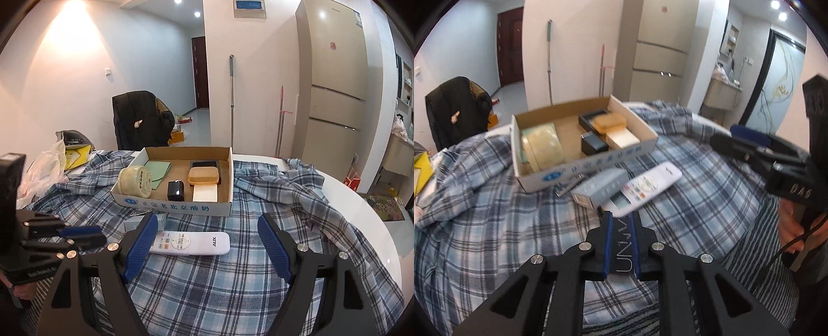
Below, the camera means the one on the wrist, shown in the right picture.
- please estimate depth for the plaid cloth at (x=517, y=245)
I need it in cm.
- 15.0cm
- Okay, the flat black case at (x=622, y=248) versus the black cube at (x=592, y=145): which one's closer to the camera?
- the flat black case
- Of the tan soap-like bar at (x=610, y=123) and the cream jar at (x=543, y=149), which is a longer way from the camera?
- the tan soap-like bar
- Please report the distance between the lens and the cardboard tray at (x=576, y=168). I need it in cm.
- 21.9cm
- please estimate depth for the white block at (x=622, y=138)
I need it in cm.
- 28.3cm
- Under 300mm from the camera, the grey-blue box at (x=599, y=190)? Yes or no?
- yes
